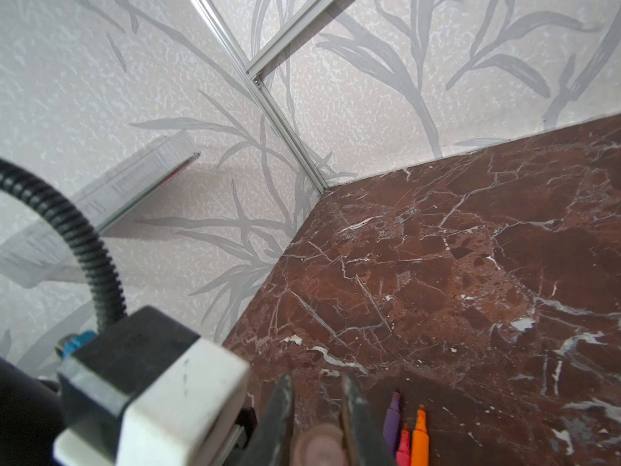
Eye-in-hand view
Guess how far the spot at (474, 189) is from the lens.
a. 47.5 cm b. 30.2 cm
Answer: a.
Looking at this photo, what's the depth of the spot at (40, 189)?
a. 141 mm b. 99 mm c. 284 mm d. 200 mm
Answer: b.
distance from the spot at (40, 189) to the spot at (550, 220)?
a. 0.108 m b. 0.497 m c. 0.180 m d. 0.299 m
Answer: b.
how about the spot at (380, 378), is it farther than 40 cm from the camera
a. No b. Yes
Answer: a.
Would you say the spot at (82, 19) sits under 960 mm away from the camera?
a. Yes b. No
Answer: a.
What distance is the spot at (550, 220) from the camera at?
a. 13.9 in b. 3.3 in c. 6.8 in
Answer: a.
